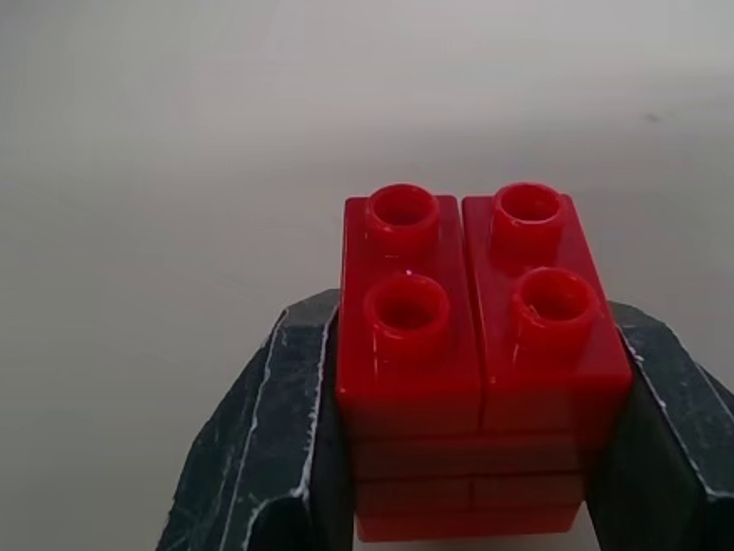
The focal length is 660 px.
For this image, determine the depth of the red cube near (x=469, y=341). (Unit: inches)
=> 2.8in, roughly.
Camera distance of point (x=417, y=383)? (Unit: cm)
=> About 6.7cm from the camera.
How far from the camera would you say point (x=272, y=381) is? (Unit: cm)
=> Estimated at 6.8cm.
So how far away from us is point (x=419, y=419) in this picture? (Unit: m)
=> It's 0.069m away.
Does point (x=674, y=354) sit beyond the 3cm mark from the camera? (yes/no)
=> yes
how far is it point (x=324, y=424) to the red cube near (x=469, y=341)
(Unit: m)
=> Roughly 0.017m in a straight line.
